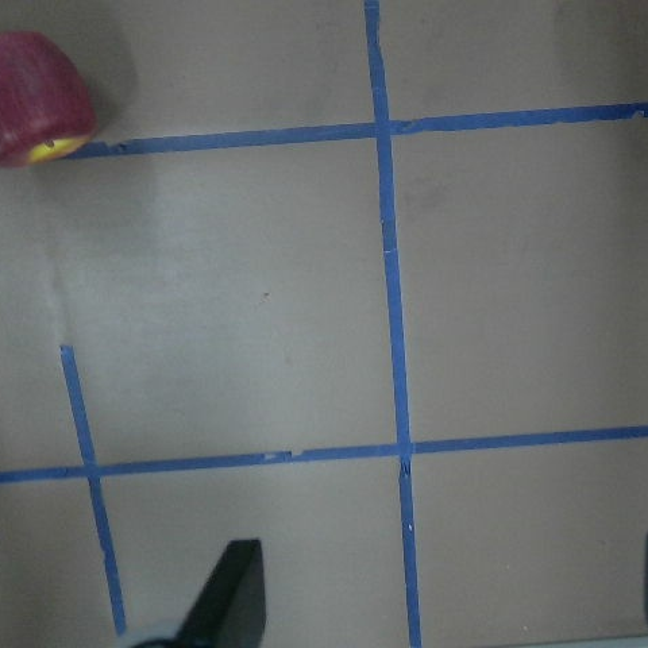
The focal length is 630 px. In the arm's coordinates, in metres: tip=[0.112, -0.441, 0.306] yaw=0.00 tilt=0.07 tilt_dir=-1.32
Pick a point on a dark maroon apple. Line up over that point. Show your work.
Dark maroon apple: at (30, 107)
Spot straight below the gripper: (413, 326)
Gap right in the image: about -0.222 m
Gap up in the image: about 0.149 m
Image right, in the arm's axes = (cos(yaw), sin(yaw)) = (cos(0.00), sin(0.00)) = (1.000, 0.000)
Image up, in the arm's axes = (-sin(yaw), cos(yaw)) = (0.000, 1.000)
Move = gap right * image right + gap up * image up = -0.222 * (1.000, 0.000) + 0.149 * (0.000, 1.000) = (-0.222, 0.149) m
Goal = tip + move = (0.112, -0.441) + (-0.222, 0.149) = (-0.110, -0.292) m
Length of the move = sqrt((-0.222)^2 + 0.149^2) = 0.267 m
Already lined up (within 0.02 m)? 0.267 >= 0.02, so no
